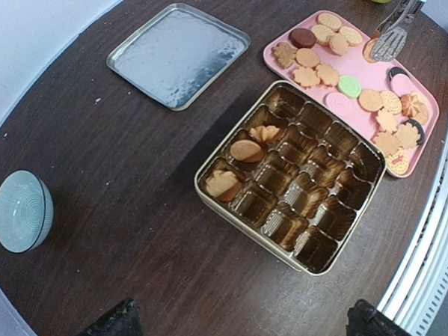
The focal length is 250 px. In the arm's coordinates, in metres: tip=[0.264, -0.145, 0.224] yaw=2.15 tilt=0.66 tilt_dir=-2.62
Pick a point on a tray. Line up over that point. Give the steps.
Tray: pixel (181, 50)
Going straight down, the gripper lands at: (236, 270)
Gap right in the image: about -0.095 m
Gap up in the image: about 0.333 m
Image right, in the arm's axes = (cos(yaw), sin(yaw)) = (cos(2.15), sin(2.15)) = (-0.547, 0.837)
Image up, in the arm's axes = (-sin(yaw), cos(yaw)) = (-0.837, -0.547)
Move = gap right * image right + gap up * image up = -0.095 * (-0.547, 0.837) + 0.333 * (-0.837, -0.547) = (-0.227, -0.262) m
Target = tip + move = (0.264, -0.145) + (-0.227, -0.262) = (0.037, -0.407) m
Distance to move = sqrt((-0.227)^2 + (-0.262)^2) = 0.347 m
Lined up before moving (within 0.02 m)? 0.347 >= 0.02, so no
